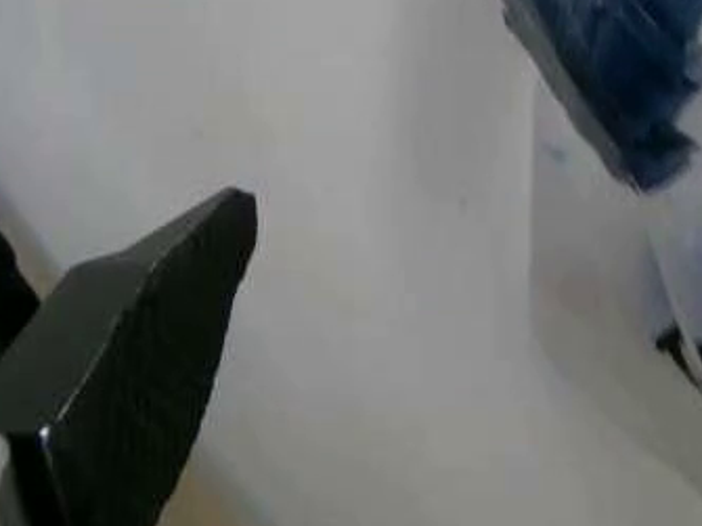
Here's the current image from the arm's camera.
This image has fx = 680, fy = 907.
Q1. Of the surface at (426, 520) and the surface at (399, 80), which is a longer way from the camera?
A1. the surface at (426, 520)

Q2. Of the surface at (275, 319) and the surface at (474, 443), which is a longer way from the camera?
A2. the surface at (275, 319)

Q3. Of the surface at (635, 277) and the surface at (118, 120), which is a longer way from the camera?
A3. the surface at (118, 120)

Q4. Tell me how far into the scene the surface at (122, 11) sits, measured from the camera.
A4. 41.9 centimeters

Q5. Judging from the image, how far is the surface at (474, 443) from the surface at (399, 80)?
A5. 17.7 centimeters

